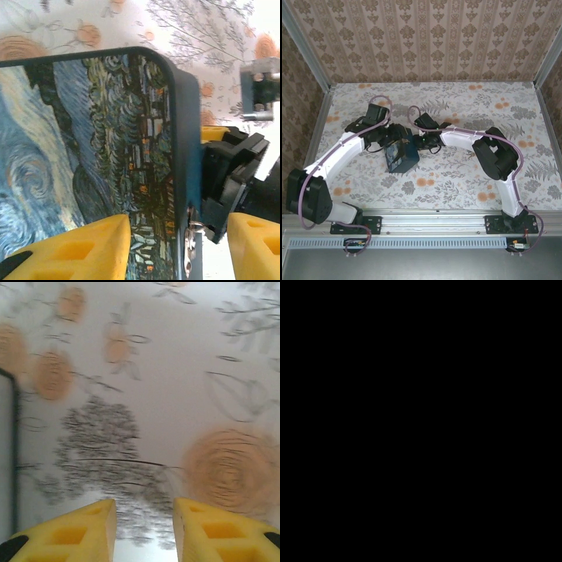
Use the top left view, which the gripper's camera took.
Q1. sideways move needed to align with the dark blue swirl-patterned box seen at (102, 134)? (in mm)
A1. 35 mm to the left.

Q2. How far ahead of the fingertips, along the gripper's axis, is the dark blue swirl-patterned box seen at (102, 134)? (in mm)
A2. 27 mm.

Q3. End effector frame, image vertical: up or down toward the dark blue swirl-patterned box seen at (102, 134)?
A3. Up.

